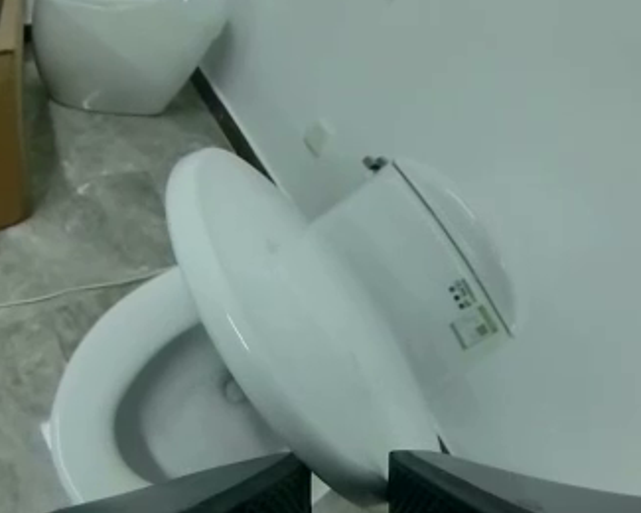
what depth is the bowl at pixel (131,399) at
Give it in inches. The distance between the lens and the bowl at pixel (131,399) is 11.9 in.
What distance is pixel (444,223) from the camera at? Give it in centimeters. The range from the camera to pixel (444,223) is 46.9 cm.
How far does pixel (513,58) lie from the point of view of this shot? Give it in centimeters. From where the picture was taken, pixel (513,58) is about 55.5 cm away.
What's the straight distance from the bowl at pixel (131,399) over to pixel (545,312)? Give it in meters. From the bowl at pixel (131,399) to pixel (545,312) it is 0.828 m.
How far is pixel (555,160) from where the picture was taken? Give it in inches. Seen from the camera, pixel (555,160) lies at a depth of 21.4 in.
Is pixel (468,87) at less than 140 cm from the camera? Yes
